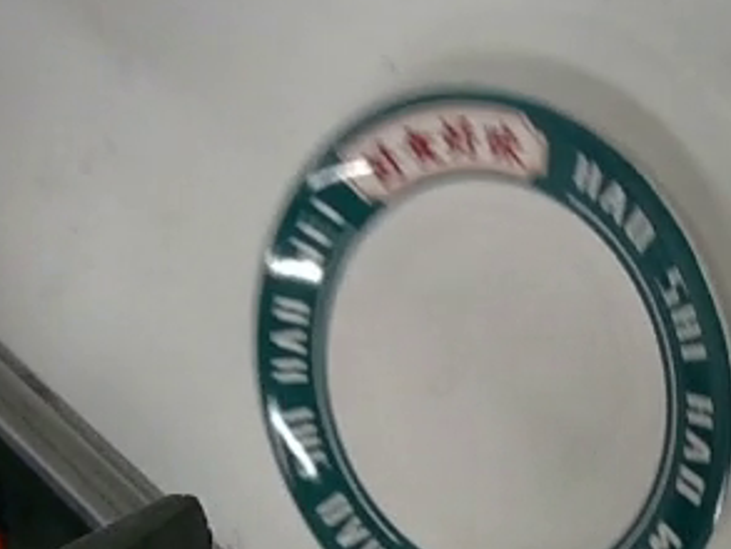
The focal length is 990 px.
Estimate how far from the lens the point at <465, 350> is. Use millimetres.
317
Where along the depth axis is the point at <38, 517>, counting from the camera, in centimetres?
50.6
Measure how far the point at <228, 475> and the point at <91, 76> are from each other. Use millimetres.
174
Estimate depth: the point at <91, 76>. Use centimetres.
43.9
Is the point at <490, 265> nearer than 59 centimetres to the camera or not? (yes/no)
yes
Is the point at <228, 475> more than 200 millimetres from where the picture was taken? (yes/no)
yes
